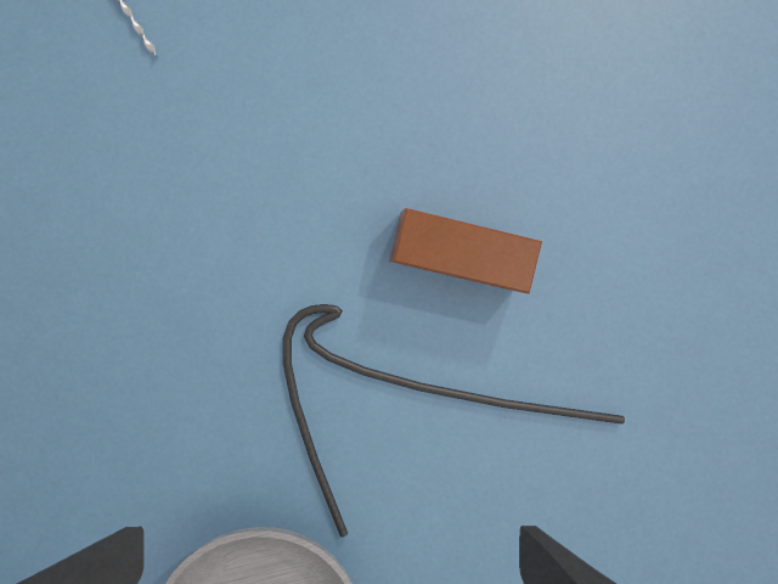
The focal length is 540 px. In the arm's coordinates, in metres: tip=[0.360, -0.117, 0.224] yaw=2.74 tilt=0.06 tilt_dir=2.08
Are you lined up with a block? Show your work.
Block: at (464, 251)
Going straight down, the gripper lands at: (340, 407)
Error right in the picture ≈ 0.057 m
Error up in the picture ≈ 0.081 m
Picture right, in the arm's axes = (cos(yaw), sin(yaw)) = (cos(2.74), sin(2.74)) = (-0.920, 0.391)
Picture up, in the arm's axes = (-sin(yaw), cos(yaw)) = (-0.391, -0.920)
Move = error right × picture right + error up × picture up = 0.057 × (-0.920, 0.391) + 0.081 × (-0.391, -0.920) = (-0.084, -0.052) m
New position = tip + move = (0.360, -0.117) + (-0.084, -0.052) = (0.276, -0.169) m
Length of the move = √((-0.084)² + (-0.052)²) = 0.099 m
Lined up (within 0.02 m)? 0.099 ≥ 0.02, so no
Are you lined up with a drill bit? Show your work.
Drill bit: at (137, 28)
Going straight down, the gripper lands at: (340, 407)
Error right in the picture ≈ -0.098 m
Error up in the picture ≈ 0.185 m
Picture right, in the arm's axes = (cos(yaw), sin(yaw)) = (cos(2.74), sin(2.74)) = (-0.920, 0.391)
Picture up, in the arm's axes = (-sin(yaw), cos(yaw)) = (-0.391, -0.920)
Move = error right × picture right + error up × picture up = -0.098 × (-0.920, 0.391) + 0.185 × (-0.391, -0.920) = (0.018, -0.209) m
New position = tip + move = (0.360, -0.117) + (0.018, -0.209) = (0.378, -0.326) m
Length of the move = √(0.018² + (-0.209)²) = 0.210 m
Lined up (within 0.02 m)? 0.210 ≥ 0.02, so no
